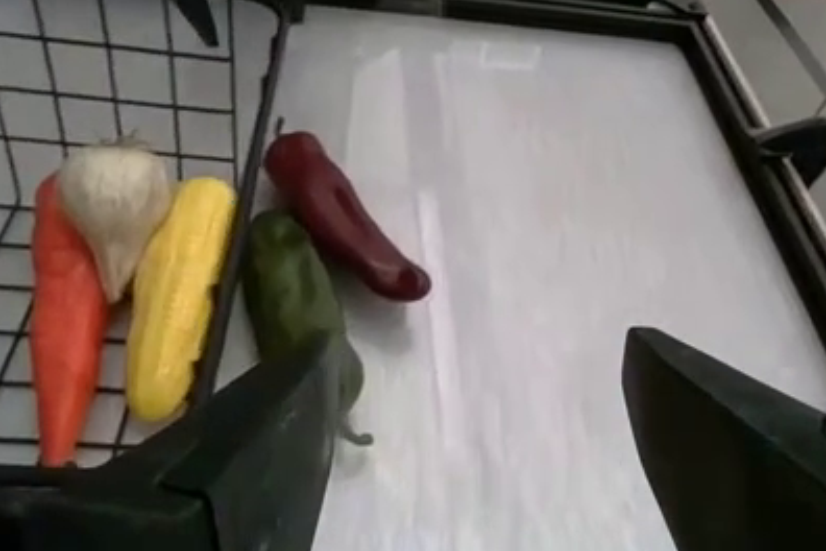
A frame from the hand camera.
Query: Distance of the carrot seen at (63, 337) from the gripper fingertips?
A) 9.6 in
B) 14.1 in
C) 20.8 in
D) 6.5 in
Result: A)
Query: How far past the fingertips, in the pointing direction, is the yellow corn seen at (178, 293)?
A) 14.1 in
B) 7.2 in
Result: B)
Query: Identify whether the yellow corn seen at (178, 293) is left or right of the gripper in the image.
A) left
B) right
Result: A)
